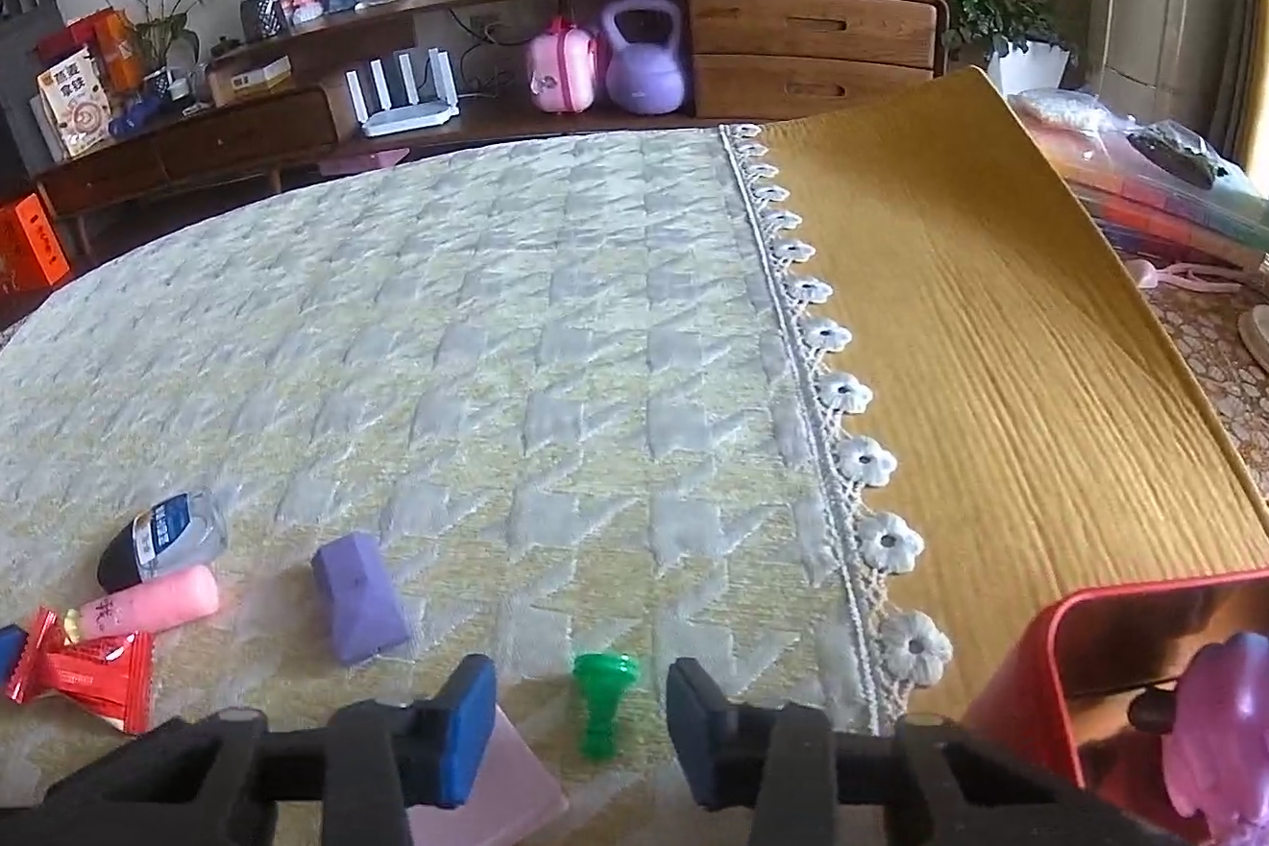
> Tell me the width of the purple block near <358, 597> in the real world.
A gripper closing on the purple block near <358, 597> needs an opening of about 0.020 m.
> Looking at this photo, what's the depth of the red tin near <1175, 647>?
Along the camera's viewing axis, the red tin near <1175, 647> is 0.123 m out.
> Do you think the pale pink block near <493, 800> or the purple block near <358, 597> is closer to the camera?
Between the pale pink block near <493, 800> and the purple block near <358, 597>, the lens is nearest to the pale pink block.
